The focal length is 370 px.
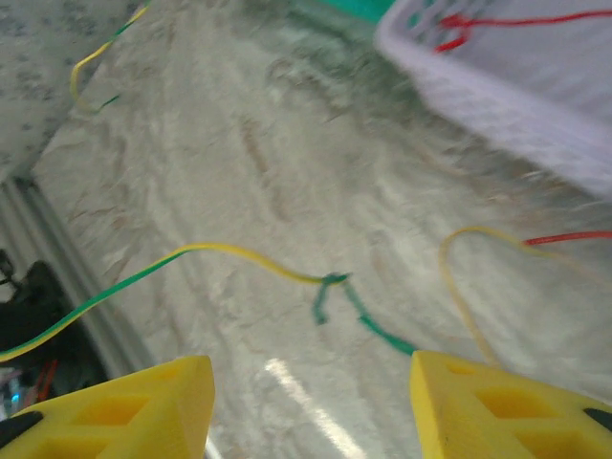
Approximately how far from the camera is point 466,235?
9.08 inches

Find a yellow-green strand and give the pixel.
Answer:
(230, 250)

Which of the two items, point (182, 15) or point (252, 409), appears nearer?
point (252, 409)

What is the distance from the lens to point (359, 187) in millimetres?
275

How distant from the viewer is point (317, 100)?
315mm

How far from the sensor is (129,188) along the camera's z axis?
1.335ft

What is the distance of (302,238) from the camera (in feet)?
0.938

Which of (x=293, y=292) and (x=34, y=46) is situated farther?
(x=34, y=46)

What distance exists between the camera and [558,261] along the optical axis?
20.4 cm

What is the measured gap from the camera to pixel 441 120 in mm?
259

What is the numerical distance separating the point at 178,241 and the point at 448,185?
9.45 inches

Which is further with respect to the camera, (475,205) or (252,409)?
(252,409)

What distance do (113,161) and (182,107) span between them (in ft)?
0.366

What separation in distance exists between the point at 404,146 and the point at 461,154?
4.0cm

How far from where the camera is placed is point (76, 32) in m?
0.530

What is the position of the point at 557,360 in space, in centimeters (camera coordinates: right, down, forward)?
(13.0, 6.8, 19.3)

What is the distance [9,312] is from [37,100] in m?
0.350

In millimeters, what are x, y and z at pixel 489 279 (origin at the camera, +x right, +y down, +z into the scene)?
(107, 29, 218)
